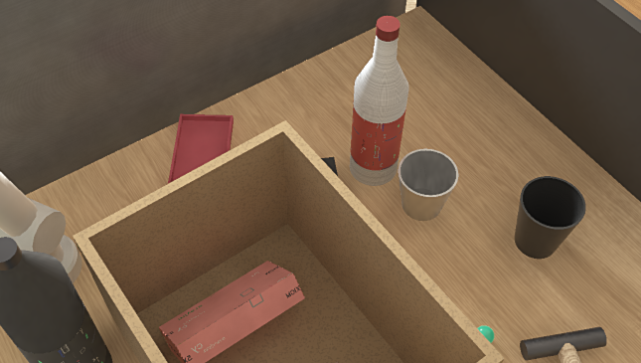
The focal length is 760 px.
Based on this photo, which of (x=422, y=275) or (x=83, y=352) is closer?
(x=422, y=275)

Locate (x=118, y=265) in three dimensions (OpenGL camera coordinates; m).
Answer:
(-0.253, -0.105, -0.943)

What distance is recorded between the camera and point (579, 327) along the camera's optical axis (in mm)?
1047

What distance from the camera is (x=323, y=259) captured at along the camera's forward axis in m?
1.080

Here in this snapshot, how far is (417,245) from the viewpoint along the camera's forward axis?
1.123m

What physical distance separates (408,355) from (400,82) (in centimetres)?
36.4

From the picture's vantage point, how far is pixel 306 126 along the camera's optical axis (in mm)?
1256

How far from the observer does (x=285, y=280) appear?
3.237ft

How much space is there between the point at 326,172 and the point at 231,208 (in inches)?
6.35

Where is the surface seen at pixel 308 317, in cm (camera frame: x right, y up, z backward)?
(-1.7, -18.9, -104.9)

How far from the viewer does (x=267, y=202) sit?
3.482 feet

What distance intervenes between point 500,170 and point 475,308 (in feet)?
0.826

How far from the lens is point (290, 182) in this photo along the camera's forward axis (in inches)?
40.81

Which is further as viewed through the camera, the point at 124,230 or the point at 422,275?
the point at 124,230

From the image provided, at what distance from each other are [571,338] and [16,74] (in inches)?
33.66

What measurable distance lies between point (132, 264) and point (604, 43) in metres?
0.722

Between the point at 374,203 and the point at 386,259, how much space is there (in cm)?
28.6

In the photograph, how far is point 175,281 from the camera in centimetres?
105.5

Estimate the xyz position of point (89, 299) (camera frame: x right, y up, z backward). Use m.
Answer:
(-0.327, -0.168, -1.065)

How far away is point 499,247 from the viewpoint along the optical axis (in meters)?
1.122
